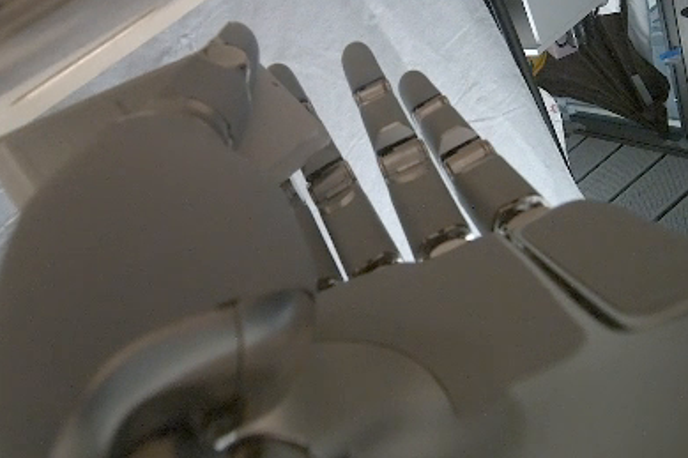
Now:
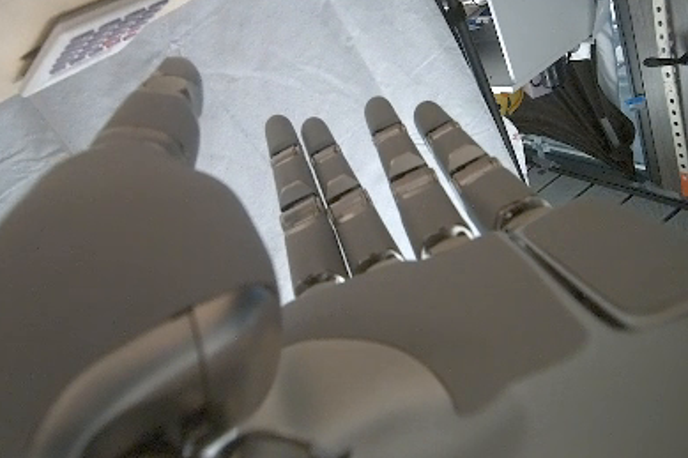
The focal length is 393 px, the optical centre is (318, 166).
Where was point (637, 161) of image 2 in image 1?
[672, 118]
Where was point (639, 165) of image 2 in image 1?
[674, 122]
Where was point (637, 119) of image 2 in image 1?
[672, 73]
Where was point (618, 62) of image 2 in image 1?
[651, 13]
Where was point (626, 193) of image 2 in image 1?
[660, 153]
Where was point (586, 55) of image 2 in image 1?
[616, 9]
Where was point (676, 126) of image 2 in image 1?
out of view
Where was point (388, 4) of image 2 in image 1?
out of view
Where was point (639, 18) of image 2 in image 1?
out of view
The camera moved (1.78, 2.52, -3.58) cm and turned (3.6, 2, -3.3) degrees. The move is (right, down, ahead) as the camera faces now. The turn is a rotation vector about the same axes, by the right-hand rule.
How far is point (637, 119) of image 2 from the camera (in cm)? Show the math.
Same point in image 1: (672, 73)
Lens distortion: small, but non-square pixels can throw off triangulation
Estimated depth ≈ 168.8 cm
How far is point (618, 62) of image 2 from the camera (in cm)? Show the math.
Same point in image 1: (651, 13)
Lens distortion: small, but non-square pixels can throw off triangulation
Estimated depth ≈ 162.7 cm
